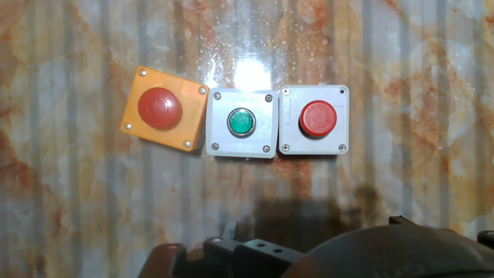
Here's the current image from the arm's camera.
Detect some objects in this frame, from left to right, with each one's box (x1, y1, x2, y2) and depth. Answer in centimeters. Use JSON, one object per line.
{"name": "orange push button box", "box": [120, 66, 209, 151], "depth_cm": 34.4}
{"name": "white red button box", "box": [279, 85, 350, 154], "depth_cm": 33.7}

